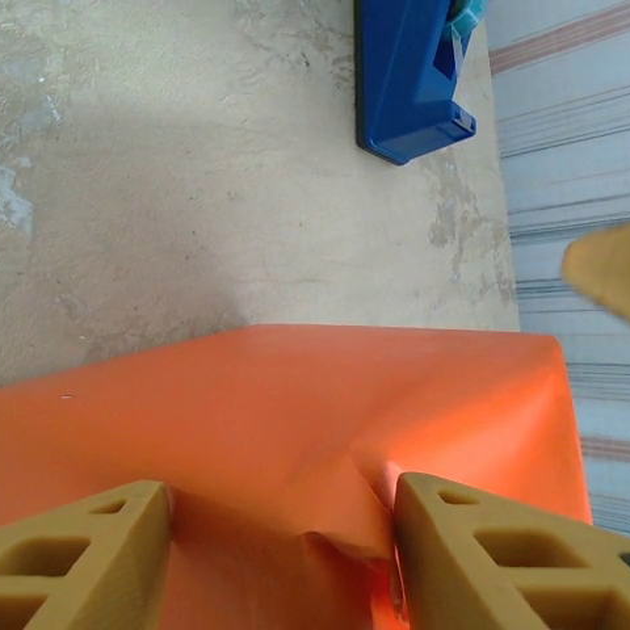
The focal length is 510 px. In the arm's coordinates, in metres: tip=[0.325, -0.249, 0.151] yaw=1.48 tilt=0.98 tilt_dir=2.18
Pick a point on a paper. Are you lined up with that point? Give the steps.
Paper: at (252, 407)
Where the gripper would land if lowered straight down: (277, 498)
Gap right in the picture ~ 0.017 m, after correcting for the viewing angle (in raw pixels, the point is left of the landing spot)
Gap up in the picture ~ 0.015 m
Picture right, in the arm's axes = (cos(yaw), sin(yaw)) = (cos(1.48), sin(1.48)) = (0.091, 0.996)
Picture up, in the arm's axes = (-sin(yaw), cos(yaw)) = (-0.996, 0.091)
Move = gap right * picture right + gap up * picture up = 0.017 * (0.091, 0.996) + 0.015 * (-0.996, 0.091) = (-0.013, 0.018) m
Target = tip + move = (0.325, -0.249) + (-0.013, 0.018) = (0.312, -0.231) m
Distance to move = sqrt((-0.013)**2 + 0.018**2) = 0.022 m
Lined up (within 0.02 m)? 0.022 >= 0.02, so no
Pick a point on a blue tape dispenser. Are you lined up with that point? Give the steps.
Blue tape dispenser: at (411, 79)
Where the gripper would land if lowered straight down: (277, 498)
Gap right in the picture ~ 0.227 m
Gap up in the picture ~ 0.217 m
Picture right, in the arm's axes = (cos(yaw), sin(yaw)) = (cos(1.48), sin(1.48)) = (0.091, 0.996)
Picture up, in the arm's axes = (-sin(yaw), cos(yaw)) = (-0.996, 0.091)
Move = gap right * picture right + gap up * picture up = 0.227 * (0.091, 0.996) + 0.217 * (-0.996, 0.091) = (-0.195, 0.246) m
Target = tip + move = (0.325, -0.249) + (-0.195, 0.246) = (0.130, -0.003) m
Distance to move = sqrt((-0.195)**2 + 0.246**2) = 0.314 m
Lined up (within 0.02 m)? 0.314 >= 0.02, so no
